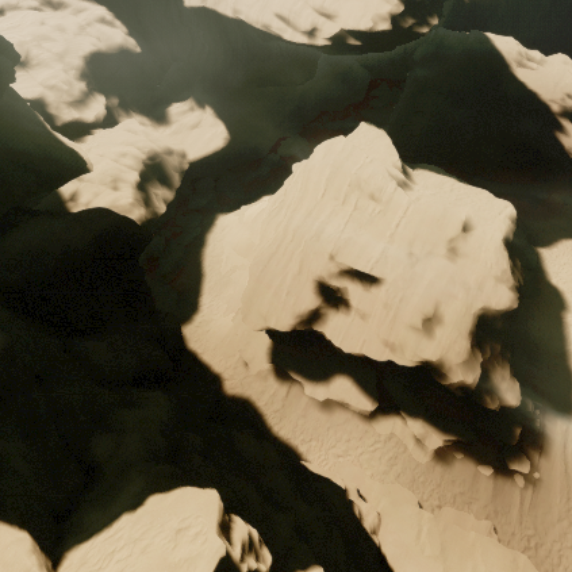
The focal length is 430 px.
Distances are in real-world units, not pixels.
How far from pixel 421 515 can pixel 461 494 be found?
379 cm

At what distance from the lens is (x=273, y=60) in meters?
38.0

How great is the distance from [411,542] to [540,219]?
27.4 m

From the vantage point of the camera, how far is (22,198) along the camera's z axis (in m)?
19.8

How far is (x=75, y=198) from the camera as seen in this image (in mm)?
27598

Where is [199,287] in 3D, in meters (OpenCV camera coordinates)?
(-6.26, -0.02, 31.23)

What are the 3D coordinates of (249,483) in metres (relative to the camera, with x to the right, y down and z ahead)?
(-1.24, 6.57, 15.13)

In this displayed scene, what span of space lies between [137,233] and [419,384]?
16.6m

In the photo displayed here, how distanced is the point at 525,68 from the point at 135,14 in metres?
36.2

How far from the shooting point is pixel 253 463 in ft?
55.5

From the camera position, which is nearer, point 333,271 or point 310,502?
point 310,502

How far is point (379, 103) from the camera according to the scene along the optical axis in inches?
2156

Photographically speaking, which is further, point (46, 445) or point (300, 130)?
point (300, 130)

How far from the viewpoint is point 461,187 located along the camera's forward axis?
2966 centimetres

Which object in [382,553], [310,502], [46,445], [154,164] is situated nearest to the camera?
[46,445]

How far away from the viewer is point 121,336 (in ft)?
59.9

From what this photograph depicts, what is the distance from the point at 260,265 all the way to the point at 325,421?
9.42 meters

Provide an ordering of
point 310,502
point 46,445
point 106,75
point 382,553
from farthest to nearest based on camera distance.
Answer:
point 106,75, point 382,553, point 310,502, point 46,445

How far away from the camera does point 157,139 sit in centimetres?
3388

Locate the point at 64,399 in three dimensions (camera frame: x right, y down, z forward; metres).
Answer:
(-7.14, 3.59, 14.15)

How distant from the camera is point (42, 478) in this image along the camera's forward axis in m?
11.6

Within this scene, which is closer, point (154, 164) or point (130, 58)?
point (154, 164)

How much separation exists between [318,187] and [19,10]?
30.8m
